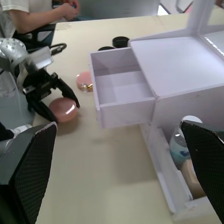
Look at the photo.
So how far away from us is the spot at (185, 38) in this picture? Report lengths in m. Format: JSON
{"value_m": 0.344}
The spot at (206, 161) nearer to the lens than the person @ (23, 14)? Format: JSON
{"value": true}
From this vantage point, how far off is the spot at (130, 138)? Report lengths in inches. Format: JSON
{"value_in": 13.4}
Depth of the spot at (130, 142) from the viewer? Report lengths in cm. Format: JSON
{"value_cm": 33.6}
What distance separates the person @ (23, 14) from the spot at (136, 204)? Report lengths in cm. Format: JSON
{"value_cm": 97.2}
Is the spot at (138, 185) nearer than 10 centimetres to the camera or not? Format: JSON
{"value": false}
